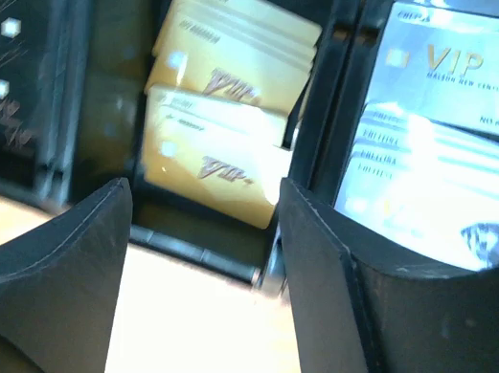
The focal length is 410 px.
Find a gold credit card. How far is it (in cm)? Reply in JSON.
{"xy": [209, 64], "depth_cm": 24.6}
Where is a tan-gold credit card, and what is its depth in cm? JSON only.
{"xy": [212, 164], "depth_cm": 25.8}
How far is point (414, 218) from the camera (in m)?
0.221
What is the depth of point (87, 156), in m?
0.215
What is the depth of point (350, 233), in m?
0.093
